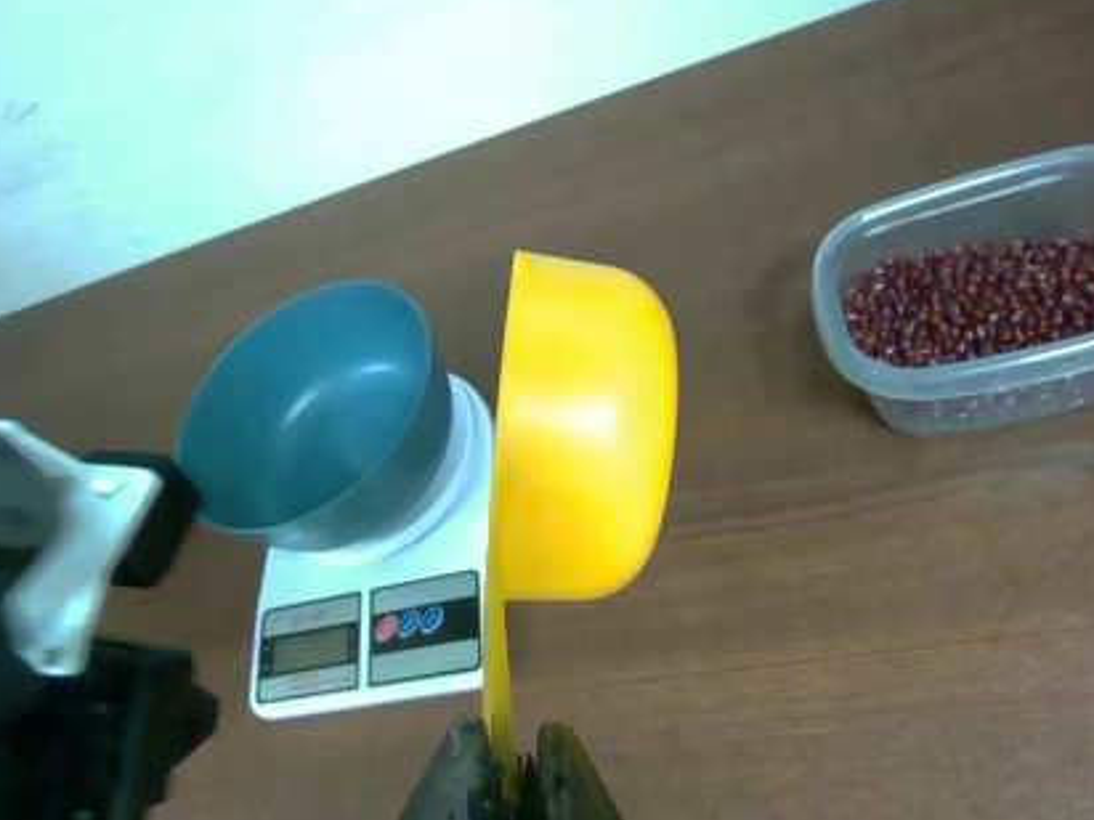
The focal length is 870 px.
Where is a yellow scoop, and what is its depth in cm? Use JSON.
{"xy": [588, 404], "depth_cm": 13.5}
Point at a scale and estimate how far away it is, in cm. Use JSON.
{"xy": [367, 638], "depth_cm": 48.1}
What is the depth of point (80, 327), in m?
0.83
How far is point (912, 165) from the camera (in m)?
0.54
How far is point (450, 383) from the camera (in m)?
0.52
